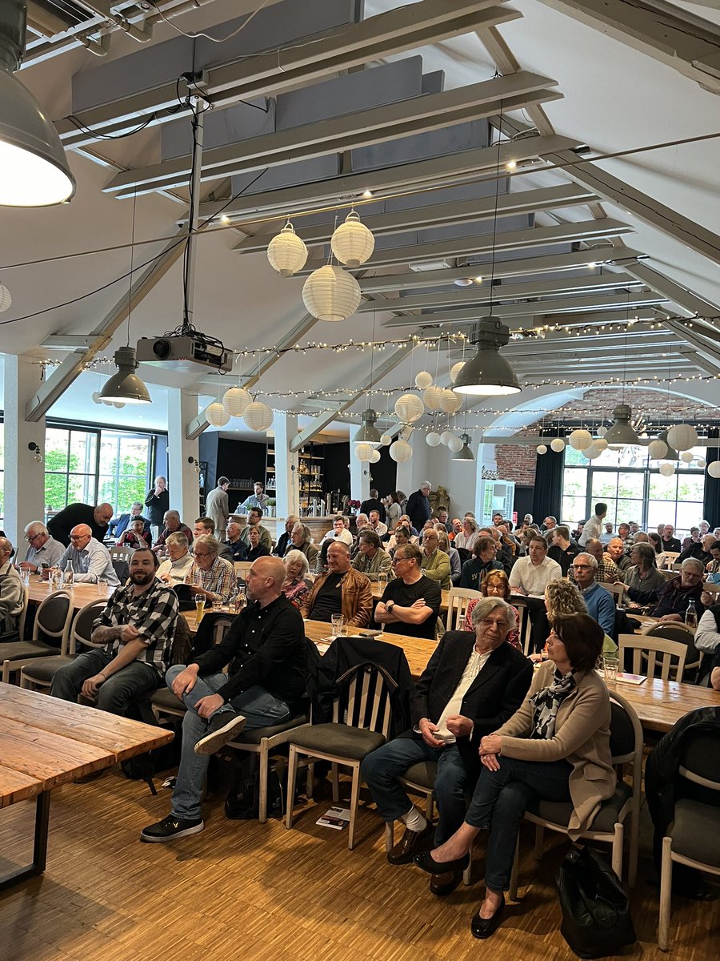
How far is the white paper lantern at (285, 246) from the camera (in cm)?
462.1
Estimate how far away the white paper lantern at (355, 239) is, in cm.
420.7
